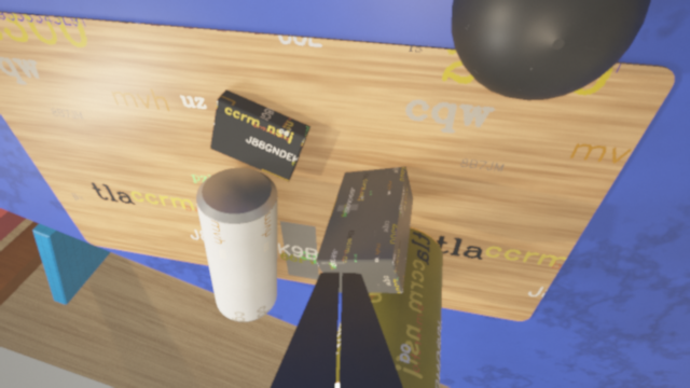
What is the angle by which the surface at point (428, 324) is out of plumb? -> About 0°.
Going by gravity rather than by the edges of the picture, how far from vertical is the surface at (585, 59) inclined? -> About 67°.
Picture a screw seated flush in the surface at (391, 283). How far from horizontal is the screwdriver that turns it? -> About 89°.
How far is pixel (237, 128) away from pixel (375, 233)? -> About 108 mm.
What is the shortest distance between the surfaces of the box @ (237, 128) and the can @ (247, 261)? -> About 8 mm.
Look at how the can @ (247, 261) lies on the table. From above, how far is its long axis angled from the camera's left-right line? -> About 83°.
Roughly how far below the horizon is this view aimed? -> About 46°.
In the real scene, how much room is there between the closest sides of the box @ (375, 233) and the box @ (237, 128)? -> About 32 mm.
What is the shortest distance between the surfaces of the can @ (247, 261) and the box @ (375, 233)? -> About 44 mm.
